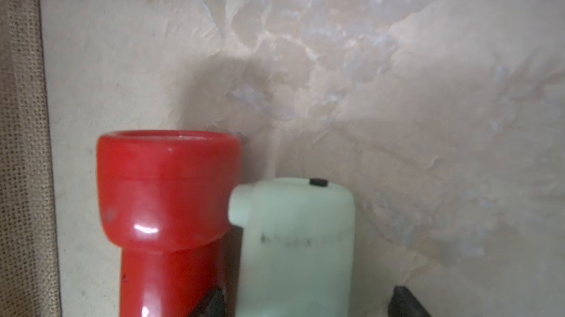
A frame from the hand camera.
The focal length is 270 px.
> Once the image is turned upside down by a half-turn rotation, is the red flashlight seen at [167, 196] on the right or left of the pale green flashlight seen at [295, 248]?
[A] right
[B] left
A
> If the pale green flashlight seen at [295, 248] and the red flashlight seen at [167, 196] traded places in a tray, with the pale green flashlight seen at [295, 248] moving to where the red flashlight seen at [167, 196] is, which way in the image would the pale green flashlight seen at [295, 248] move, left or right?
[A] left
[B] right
A
